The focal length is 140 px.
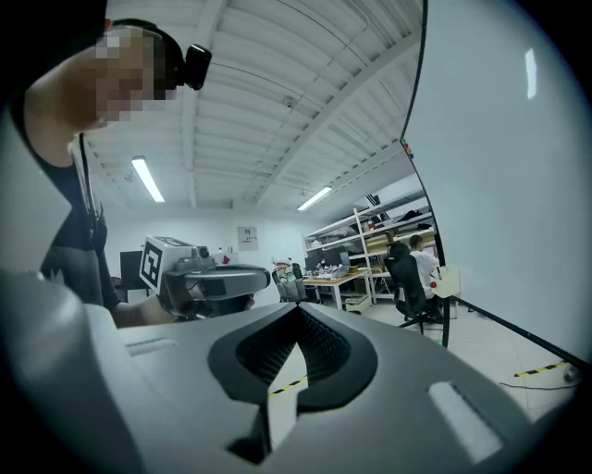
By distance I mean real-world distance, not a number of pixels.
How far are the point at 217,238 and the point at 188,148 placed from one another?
197.3 cm

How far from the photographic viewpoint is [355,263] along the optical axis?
3153mm

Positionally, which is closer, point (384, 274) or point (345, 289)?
point (384, 274)

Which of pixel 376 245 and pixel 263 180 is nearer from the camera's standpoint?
pixel 376 245

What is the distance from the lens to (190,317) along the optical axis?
0.455 ft

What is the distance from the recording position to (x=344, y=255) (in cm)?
234.0

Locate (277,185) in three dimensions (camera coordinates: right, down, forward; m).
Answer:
(-0.474, -1.051, 2.929)

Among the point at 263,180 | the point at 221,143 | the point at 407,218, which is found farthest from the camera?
the point at 263,180

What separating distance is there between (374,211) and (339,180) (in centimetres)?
112.6

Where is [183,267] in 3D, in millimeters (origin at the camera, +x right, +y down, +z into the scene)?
(-145, 42, 145)

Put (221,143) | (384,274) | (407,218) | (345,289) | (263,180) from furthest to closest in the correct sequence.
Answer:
(345,289) → (263,180) → (384,274) → (407,218) → (221,143)

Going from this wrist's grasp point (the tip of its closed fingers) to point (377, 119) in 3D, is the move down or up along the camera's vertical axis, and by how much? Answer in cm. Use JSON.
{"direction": "up", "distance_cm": 170.5}

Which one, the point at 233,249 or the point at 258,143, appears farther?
the point at 233,249

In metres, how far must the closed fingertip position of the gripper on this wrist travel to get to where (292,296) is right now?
2.191

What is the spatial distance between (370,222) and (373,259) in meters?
0.833

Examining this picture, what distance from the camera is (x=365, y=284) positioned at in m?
2.580

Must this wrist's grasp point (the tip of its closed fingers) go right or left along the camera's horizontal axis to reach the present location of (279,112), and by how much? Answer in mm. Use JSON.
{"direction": "left", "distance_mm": 222}

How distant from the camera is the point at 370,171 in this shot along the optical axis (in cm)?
288.2

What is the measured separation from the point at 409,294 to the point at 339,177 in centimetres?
274.3

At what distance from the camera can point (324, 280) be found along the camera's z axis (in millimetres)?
2256

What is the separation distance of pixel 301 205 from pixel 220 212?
6.361ft

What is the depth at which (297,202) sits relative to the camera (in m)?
3.989

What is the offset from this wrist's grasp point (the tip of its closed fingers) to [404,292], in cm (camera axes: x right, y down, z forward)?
(111.0, 55.3, 109.0)

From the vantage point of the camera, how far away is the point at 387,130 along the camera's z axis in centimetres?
173.2

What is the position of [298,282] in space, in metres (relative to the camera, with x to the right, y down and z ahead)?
(-0.010, 0.843, 2.343)

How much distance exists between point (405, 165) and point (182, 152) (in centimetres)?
392.3

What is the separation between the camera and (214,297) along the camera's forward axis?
137mm
